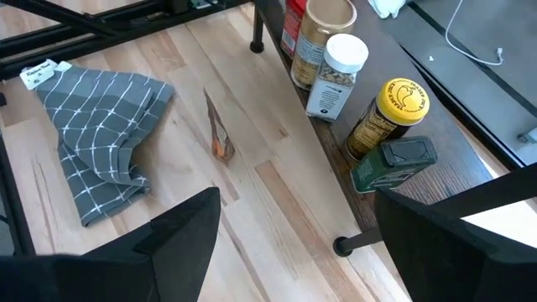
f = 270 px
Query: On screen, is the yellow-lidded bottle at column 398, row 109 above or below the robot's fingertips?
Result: Above.
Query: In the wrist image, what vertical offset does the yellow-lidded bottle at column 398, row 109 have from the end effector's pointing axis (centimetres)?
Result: Up 0.5 centimeters.
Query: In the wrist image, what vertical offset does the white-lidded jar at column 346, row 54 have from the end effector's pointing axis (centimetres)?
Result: Up 5.2 centimeters.
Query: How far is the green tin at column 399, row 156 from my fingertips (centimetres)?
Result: About 18.8 centimeters.
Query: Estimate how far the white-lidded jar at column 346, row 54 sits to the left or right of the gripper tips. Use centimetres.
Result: Right 6.1 centimeters.
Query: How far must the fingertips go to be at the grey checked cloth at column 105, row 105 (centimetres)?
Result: About 41.7 centimeters.
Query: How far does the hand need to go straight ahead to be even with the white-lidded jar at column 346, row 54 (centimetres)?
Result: About 19.2 centimeters.
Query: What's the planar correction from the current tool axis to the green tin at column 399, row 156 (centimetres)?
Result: Right 11.0 centimeters / down 3.9 centimeters.
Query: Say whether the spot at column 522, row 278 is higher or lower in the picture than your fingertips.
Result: Lower.
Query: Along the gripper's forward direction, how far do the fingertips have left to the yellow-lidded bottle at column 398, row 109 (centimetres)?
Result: About 15.4 centimeters.
